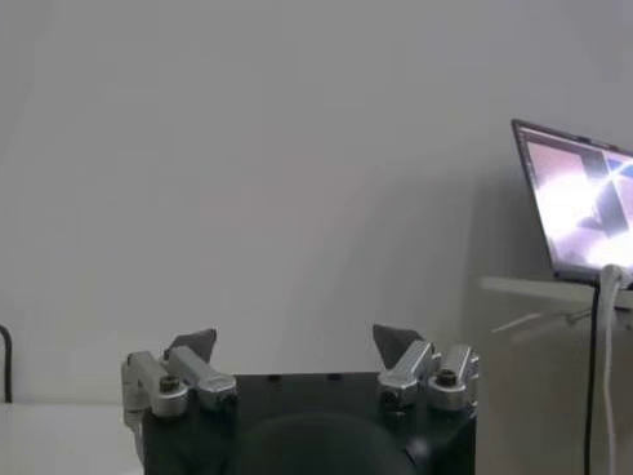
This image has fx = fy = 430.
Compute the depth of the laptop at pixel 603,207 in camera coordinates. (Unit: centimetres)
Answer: about 67.0 centimetres
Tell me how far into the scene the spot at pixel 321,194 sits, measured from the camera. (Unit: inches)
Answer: about 24.7 inches
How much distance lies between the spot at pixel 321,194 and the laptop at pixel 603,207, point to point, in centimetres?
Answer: about 42.7 centimetres
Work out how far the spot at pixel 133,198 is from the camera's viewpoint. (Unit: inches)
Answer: about 21.5 inches
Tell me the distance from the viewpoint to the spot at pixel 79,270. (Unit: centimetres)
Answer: about 52.9 centimetres
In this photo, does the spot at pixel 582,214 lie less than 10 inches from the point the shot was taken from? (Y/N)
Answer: N
